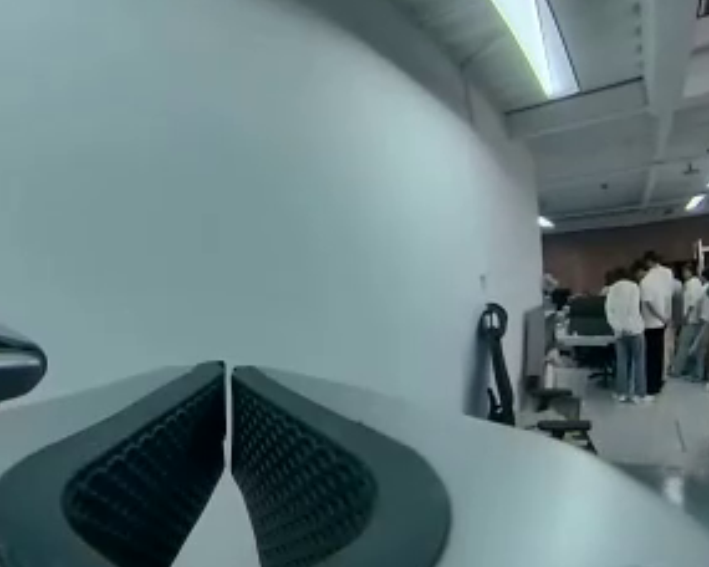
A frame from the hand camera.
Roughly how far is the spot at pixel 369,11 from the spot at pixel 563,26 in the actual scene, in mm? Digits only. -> 1248
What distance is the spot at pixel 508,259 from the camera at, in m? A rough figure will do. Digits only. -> 2.81
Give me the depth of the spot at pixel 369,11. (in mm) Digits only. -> 1357
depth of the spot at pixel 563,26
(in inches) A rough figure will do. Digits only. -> 71
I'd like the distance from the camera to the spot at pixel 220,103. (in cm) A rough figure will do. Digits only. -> 78
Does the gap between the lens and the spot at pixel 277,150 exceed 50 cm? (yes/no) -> yes
